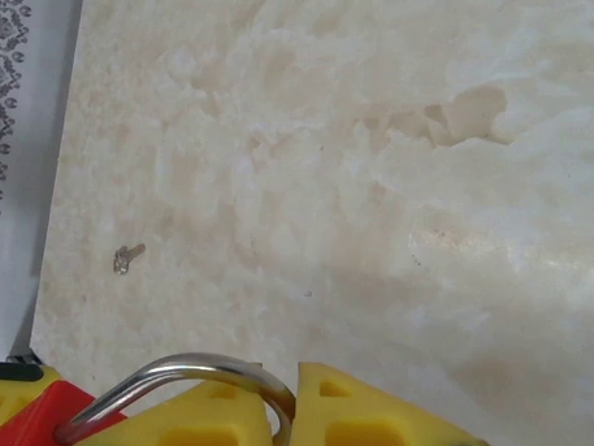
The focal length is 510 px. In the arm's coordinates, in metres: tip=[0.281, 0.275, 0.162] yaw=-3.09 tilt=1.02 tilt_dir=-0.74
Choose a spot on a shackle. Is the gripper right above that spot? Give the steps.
Shackle: at (178, 372)
Spot straight below the gripper: (570, 345)
Error right in the image ≈ 0.002 m
Error up in the image ≈ 0.005 m (measured parallel to the ground, though from here the point appears below the landing spot)
Image right, in the arm's axes = (cos(yaw), sin(yaw)) = (cos(-3.09), sin(-3.09)) = (-0.999, -0.052)
Image up, in the arm's axes = (-sin(yaw), cos(yaw)) = (0.052, -0.999)
Move = error right × image right + error up × image up = 0.002 × (-0.999, -0.052) + 0.005 × (0.052, -0.999) = (-0.002, -0.005) m
New position = tip + move = (0.281, 0.275) + (-0.002, -0.005) = (0.279, 0.270) m
Length of the move = √((-0.002)² + (-0.005)²) = 0.005 m
Lined up (within 0.02 m)? 0.005 < 0.02, so yes
